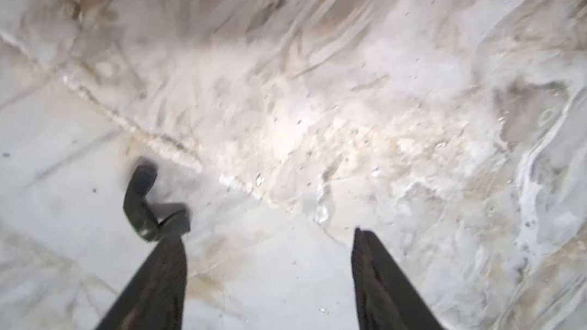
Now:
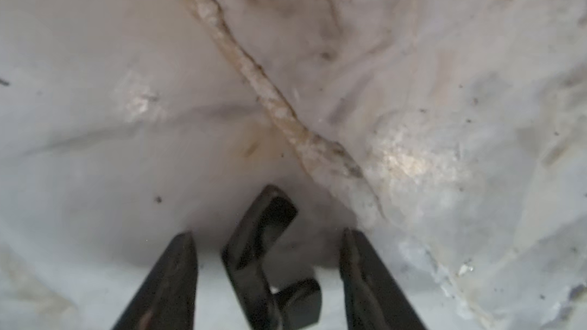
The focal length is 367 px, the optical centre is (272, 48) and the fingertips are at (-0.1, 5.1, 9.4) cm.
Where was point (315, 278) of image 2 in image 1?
[184, 208]
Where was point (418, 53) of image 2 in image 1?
[182, 81]
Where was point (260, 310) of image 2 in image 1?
[141, 223]
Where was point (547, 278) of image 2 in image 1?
[305, 172]
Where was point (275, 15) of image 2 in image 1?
[112, 86]
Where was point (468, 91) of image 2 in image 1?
[213, 90]
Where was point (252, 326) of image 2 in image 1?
[139, 233]
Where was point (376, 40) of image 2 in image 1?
[160, 82]
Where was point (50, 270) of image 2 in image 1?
[56, 245]
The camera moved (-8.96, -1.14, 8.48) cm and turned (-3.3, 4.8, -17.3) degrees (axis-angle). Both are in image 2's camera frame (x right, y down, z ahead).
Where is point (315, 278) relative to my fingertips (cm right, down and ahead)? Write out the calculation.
In image 1: (184, 208)
Lens distortion: small
Without the rotation = (184, 208) rotated by (3.3, -4.8, 17.3) degrees = (112, 150)
Disparity in x = 112 - 315 = -203 px
Pixels from centre = 112 - 272 = -160 px
Depth = (focal length * move right - pixels from centre * move ahead) / disparity = (367 * (-8.96) - (-160) * 8.48) / (-203) = (-3288.32 - (-1356.8)) / (-203) = -1931.52 / (-203) = 9.5 cm
Right of the camera ~ 1.1 cm
Down from the camera ~ 5.6 cm
Offset = (right, down, depth) - fingertips = (1.1, 5.6, 9.5) - (-0.1, 5.1, 9.4) = (1.2, 0.5, 0.1) cm
Between the fingers? yes
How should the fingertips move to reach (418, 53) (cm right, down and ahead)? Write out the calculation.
In image 1: (182, 81)
Lens distortion: small
Without the rotation = (182, 81) rotated by (3.3, -4.8, 17.3) degrees = (146, 27)
Disparity in x = 146 - 418 = -272 px
Pixels from centre = 146 - 272 = -126 px
Depth = (focal length * move right - pixels from centre * move ahead) / disparity = (367 * (-8.96) - (-126) * 8.48) / (-272) = (-3288.32 - (-1068.48)) / (-272) = -2219.84 / (-272) = 8.2 cm
Right of the camera = (x - centre x) * depth / focal length = (418 - 272) * 8.2 / 367 = 3.3 cm
Down from the camera = (y - centre y) * depth / focal length = (53 - 48) * 8.2 / 367 = 0.1 cm
Offset = (right, down, depth) - fingertips = (3.3, 0.1, 8.2) - (-0.1, 5.1, 9.4) = (3.4, -5.0, -1.2) cm
Between the fingers? no
